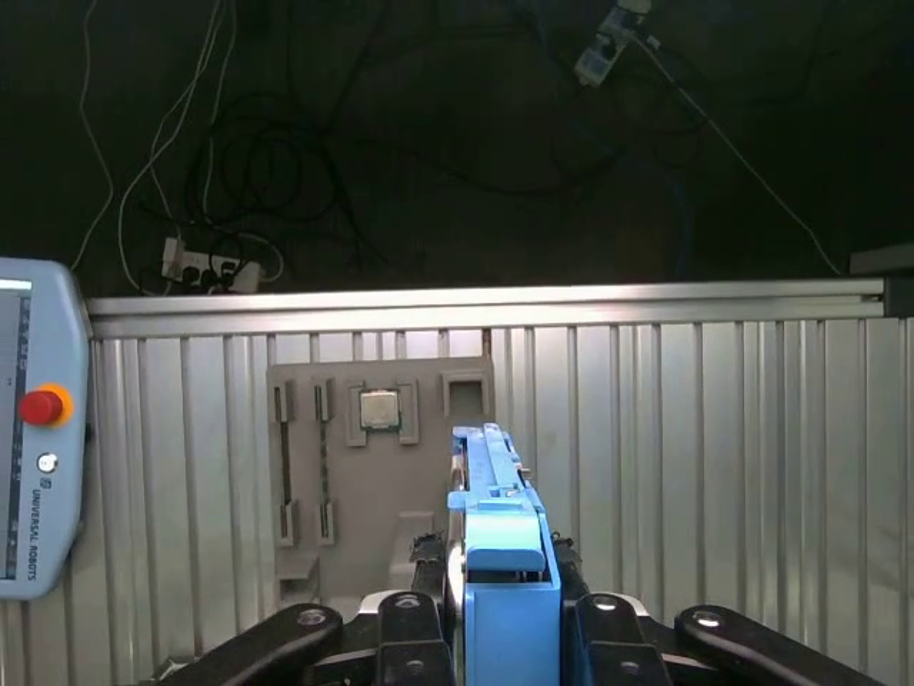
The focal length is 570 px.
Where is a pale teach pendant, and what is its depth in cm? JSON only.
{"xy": [37, 442], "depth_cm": 47.8}
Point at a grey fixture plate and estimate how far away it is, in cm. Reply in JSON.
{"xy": [379, 493], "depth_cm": 51.6}
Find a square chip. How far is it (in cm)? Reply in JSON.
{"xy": [379, 409], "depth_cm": 50.1}
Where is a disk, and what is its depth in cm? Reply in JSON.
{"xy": [499, 523], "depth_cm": 13.2}
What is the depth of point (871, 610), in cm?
53.9
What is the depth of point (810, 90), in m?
1.347
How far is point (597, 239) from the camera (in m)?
1.347
